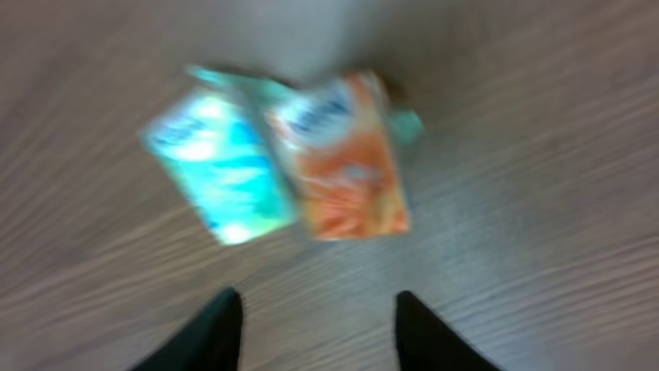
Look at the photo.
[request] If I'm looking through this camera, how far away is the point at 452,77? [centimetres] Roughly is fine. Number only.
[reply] 19
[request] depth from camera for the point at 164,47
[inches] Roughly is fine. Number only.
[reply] 8
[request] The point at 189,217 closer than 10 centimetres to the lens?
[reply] No
